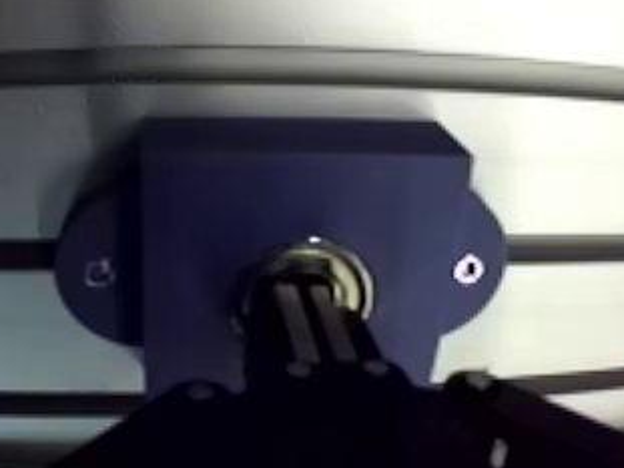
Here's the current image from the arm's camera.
Estimate how far the bearing at (326,264) lies from point (548,59) in the physical scene. [cm] No need to be exact. Answer in a sentence.
Answer:
The 3D distance between point (548,59) and the bearing at (326,264) comes to 8 cm.
What's the depth of the bearing at (326,264) in this frame? [cm] No need to be exact. Answer in a sentence.
Answer:
Looking through the camera, the bearing at (326,264) is about 18 cm away.
What's the depth to point (169,71)? [cm] No need to be exact. Tell me briefly.
Answer:
The range from the camera to point (169,71) is 18 cm.
Point (408,356) vs the dark blue housing at (191,209), which is nearer the lens? Answer in a sentence.
Answer:
From the camera's viewpoint, the closer of point (408,356) and the dark blue housing at (191,209) is the dark blue housing at (191,209).
What's the distance from my viewpoint to point (548,59)? [cm] No need to be exact. Tell me briefly.
Answer:
In camera coordinates, point (548,59) has a depth of 19 cm.
